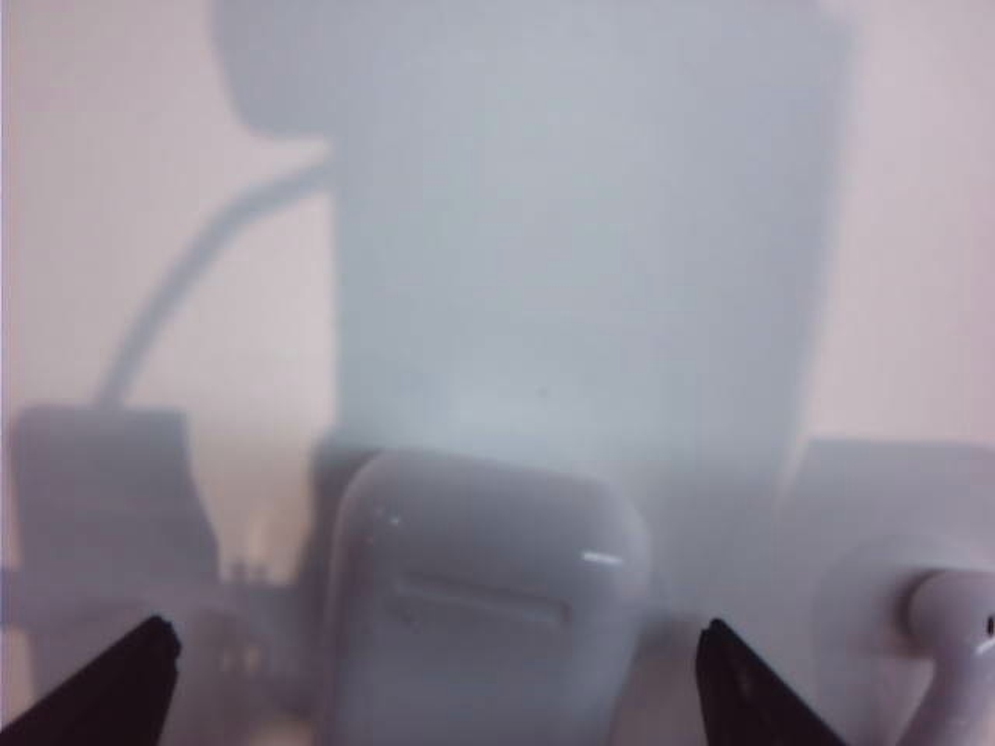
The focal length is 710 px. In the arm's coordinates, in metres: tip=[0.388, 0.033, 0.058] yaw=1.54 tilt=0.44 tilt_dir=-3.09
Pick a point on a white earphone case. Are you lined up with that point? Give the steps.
White earphone case: at (485, 623)
Spot straight below the gripper: (440, 645)
Offset right in the picture ≈ 0.007 m
Offset up in the picture ≈ 0.004 m
Picture right, in the arm's axes = (cos(yaw), sin(yaw)) = (cos(1.54), sin(1.54)) = (0.031, 1.000)
Picture up, in the arm's axes = (-sin(yaw), cos(yaw)) = (-1.000, 0.031)
Move = offset right · picture right + offset up · picture up = 0.007 · (0.031, 1.000) + 0.004 · (-1.000, 0.031) = (-0.004, 0.007) m
Target = tip + move = (0.388, 0.033) + (-0.004, 0.007) = (0.384, 0.040) m
Distance to move = √((-0.004)² + 0.007²) = 0.008 m
Lined up (within 0.02 m)? 0.008 < 0.02, so yes
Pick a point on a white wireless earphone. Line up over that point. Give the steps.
White wireless earphone: at (949, 630)
Spot straight below the gripper: (440, 645)
Offset right in the picture ≈ 0.074 m
Offset up in the picture ≈ -0.002 m
Picture right, in the arm's axes = (cos(yaw), sin(yaw)) = (cos(1.54), sin(1.54)) = (0.031, 1.000)
Picture up, in the arm's axes = (-sin(yaw), cos(yaw)) = (-1.000, 0.031)
Move = offset right · picture right + offset up · picture up = 0.074 · (0.031, 1.000) + (-0.002) · (-1.000, 0.031) = (0.004, 0.074) m
Target = tip + move = (0.388, 0.033) + (0.004, 0.074) = (0.392, 0.107) m
Distance to move = √(0.004² + 0.074²) = 0.074 m
Lined up already (within 0.02 m)? 0.074 ≥ 0.02, so no
